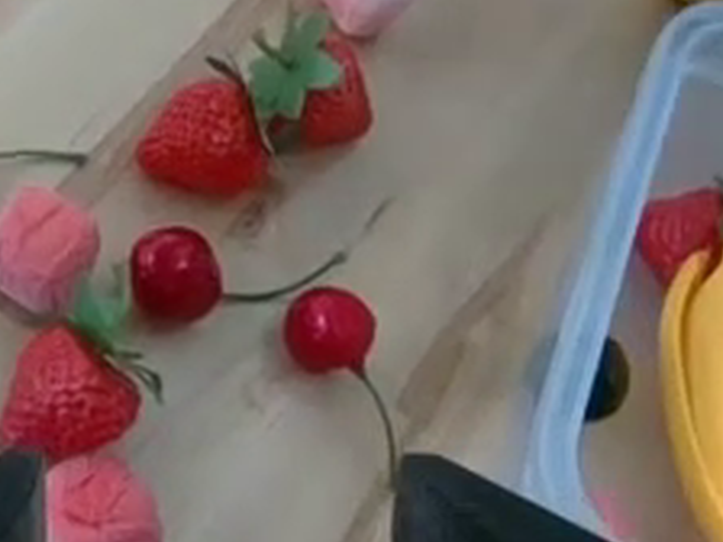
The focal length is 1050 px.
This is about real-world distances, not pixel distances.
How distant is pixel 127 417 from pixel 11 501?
0.155 metres

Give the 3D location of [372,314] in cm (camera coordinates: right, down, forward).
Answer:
(0.2, 1.2, 28.2)

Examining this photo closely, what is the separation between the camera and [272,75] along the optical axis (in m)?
0.299

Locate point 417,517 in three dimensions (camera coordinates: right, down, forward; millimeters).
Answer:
(5, 23, 102)

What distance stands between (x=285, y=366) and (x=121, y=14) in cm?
12.2

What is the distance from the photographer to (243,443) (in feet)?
0.889

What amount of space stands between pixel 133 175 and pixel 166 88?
0.033 meters

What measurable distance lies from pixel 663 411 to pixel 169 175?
158mm

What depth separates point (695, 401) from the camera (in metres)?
0.293

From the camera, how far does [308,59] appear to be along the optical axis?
29.9cm

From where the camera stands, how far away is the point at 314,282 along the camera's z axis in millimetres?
302

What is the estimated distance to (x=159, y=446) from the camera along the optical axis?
262 mm

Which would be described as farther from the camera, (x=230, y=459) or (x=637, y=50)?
(x=637, y=50)

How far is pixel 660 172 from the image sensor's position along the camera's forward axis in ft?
1.213

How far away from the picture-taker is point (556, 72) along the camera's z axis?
375 mm

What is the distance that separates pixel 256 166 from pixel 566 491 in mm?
125

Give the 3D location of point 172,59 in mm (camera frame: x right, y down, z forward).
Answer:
(-58, -65, 318)

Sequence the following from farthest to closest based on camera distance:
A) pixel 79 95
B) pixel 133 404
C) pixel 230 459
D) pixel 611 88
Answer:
pixel 611 88 → pixel 79 95 → pixel 230 459 → pixel 133 404

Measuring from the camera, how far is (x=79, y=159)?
0.290 m

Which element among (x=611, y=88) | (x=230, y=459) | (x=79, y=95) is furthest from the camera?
(x=611, y=88)

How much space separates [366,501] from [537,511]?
0.187 meters

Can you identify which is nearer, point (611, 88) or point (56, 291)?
point (56, 291)

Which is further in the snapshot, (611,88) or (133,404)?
(611,88)
